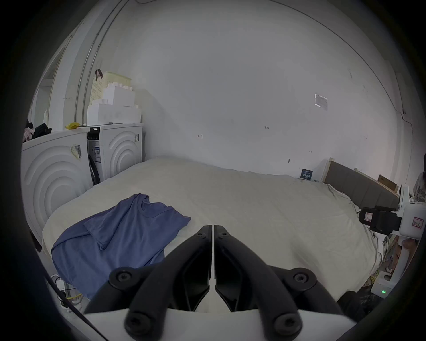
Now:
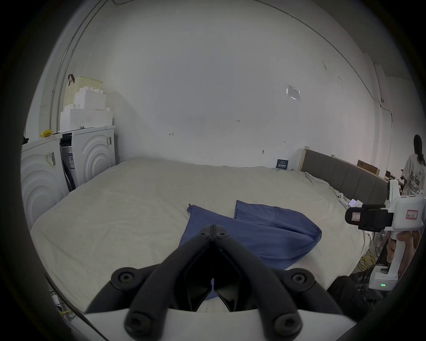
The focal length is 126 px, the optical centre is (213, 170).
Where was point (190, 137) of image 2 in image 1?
[218, 140]
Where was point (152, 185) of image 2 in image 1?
[181, 187]
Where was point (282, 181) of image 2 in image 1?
[306, 192]
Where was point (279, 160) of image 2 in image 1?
[303, 170]
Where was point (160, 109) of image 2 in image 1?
[190, 110]
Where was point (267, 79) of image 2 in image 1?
[296, 87]
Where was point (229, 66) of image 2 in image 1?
[259, 71]
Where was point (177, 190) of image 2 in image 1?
[207, 194]
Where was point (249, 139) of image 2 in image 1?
[276, 147]
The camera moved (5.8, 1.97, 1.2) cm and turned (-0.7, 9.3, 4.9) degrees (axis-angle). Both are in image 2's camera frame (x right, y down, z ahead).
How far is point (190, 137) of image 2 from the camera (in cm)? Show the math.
Same point in image 1: (218, 140)
Lens distortion: small
With the camera's turn undone = (218, 140) rotated by (0.7, -9.3, -4.9) degrees = (195, 139)
Shift in x = 195 − 190 = 5 px, too small to triangulate
Depth ≈ 119.3 cm
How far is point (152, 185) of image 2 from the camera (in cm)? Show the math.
Same point in image 1: (181, 187)
Lens distortion: too large to triangulate
Depth ≈ 65.1 cm
